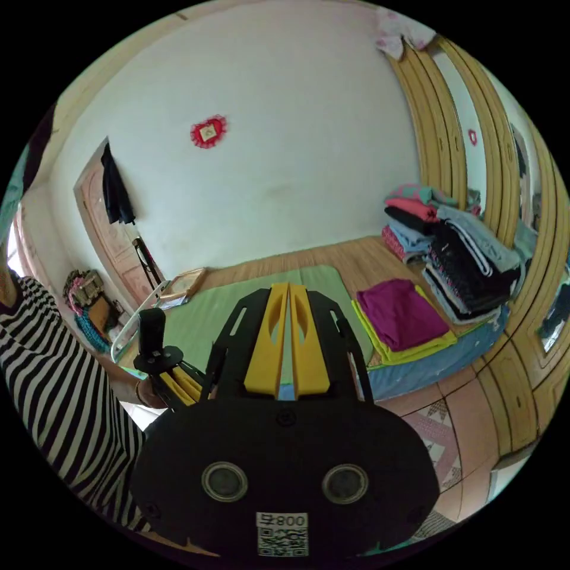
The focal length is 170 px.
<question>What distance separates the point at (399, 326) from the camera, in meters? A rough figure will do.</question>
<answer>Approx. 0.64 m</answer>
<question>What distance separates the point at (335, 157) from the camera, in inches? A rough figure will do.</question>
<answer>Approx. 43 in</answer>
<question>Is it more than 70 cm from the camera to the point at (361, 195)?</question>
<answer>Yes</answer>
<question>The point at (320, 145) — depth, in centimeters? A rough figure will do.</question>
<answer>Approx. 103 cm</answer>
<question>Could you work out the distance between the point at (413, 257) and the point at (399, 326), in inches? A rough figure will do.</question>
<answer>Approx. 26 in</answer>
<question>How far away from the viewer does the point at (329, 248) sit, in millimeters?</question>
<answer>Approx. 1474 mm</answer>
